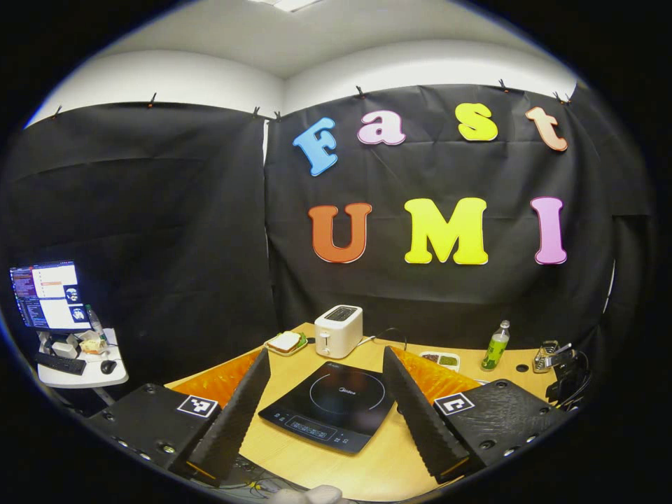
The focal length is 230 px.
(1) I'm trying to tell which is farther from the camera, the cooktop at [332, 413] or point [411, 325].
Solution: Point [411, 325] is further.
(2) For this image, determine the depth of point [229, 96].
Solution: That's 1063mm.
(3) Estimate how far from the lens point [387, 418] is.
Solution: Roughly 391mm from the viewpoint.
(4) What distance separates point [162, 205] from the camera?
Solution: I'd estimate 777mm.
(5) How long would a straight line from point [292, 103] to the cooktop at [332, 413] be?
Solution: It's about 1955mm.
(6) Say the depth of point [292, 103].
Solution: About 1315mm.
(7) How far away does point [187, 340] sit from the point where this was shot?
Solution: 846mm, roughly.
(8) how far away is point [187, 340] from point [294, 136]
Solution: Approximately 1386mm.
